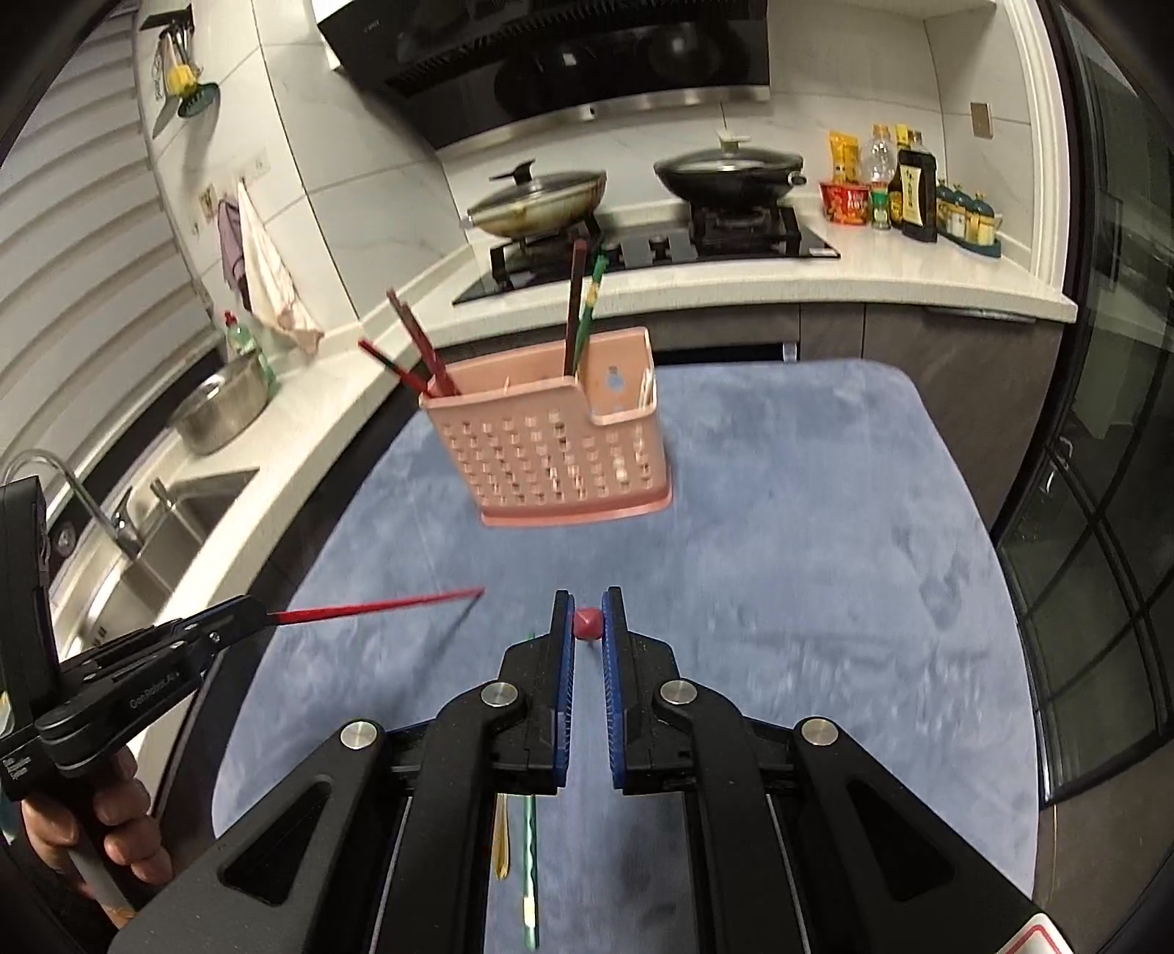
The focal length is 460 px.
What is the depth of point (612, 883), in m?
0.20
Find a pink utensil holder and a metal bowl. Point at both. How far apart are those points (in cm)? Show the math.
Pink utensil holder: at (544, 448), depth ≈ 36.3 cm
Metal bowl: at (234, 395), depth ≈ 66.9 cm
Gap in the image plane ≈ 67.0 cm
Depth gap = 66.9 - 36.3 = 30.6 cm
Straight-line distance = sqrt(gap in the image plane^2 + depth gap^2) = sqrt(67.0^2 + 30.6^2) = 73.7 cm
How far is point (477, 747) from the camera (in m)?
0.06
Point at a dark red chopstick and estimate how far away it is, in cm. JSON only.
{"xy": [417, 382], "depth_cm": 34.6}
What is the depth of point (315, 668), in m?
0.36
